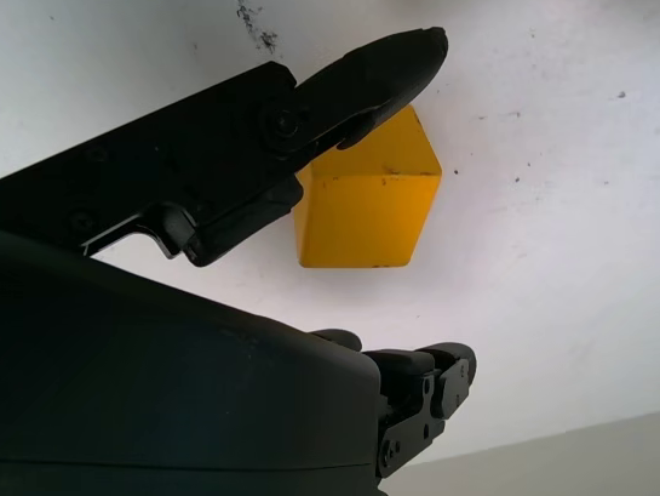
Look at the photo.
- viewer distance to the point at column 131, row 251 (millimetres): 234
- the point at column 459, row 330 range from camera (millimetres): 346
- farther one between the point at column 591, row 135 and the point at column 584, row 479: point at column 584, row 479
